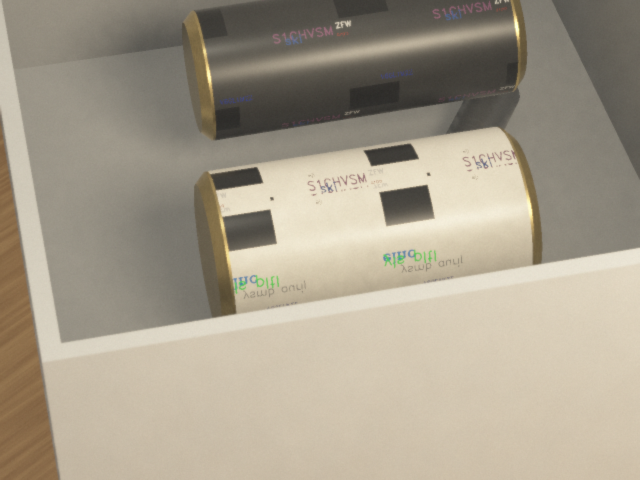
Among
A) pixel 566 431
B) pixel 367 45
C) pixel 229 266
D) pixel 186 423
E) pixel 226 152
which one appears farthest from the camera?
pixel 226 152

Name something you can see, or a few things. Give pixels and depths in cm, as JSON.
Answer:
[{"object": "can", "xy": [365, 220], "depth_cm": 73.2}]

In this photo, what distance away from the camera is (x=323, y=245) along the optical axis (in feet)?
2.393

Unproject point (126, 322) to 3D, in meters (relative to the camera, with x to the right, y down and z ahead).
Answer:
(-0.075, 0.032, 0.779)

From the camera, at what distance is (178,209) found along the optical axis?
2.702 ft

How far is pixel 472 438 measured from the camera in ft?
1.735

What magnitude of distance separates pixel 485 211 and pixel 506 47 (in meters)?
0.095

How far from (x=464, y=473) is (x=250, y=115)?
0.952 ft

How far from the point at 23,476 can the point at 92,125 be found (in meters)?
0.189

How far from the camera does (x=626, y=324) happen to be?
0.510 metres

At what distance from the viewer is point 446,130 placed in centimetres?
85.7

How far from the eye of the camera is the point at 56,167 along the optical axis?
842 mm

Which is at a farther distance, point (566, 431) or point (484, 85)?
point (484, 85)

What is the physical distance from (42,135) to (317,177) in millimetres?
167

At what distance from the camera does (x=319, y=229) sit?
730 mm

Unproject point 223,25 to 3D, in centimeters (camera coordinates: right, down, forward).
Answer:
(-3.8, -8.5, 79.4)

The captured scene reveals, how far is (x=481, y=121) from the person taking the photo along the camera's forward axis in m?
0.830

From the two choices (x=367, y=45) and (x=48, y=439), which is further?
(x=367, y=45)
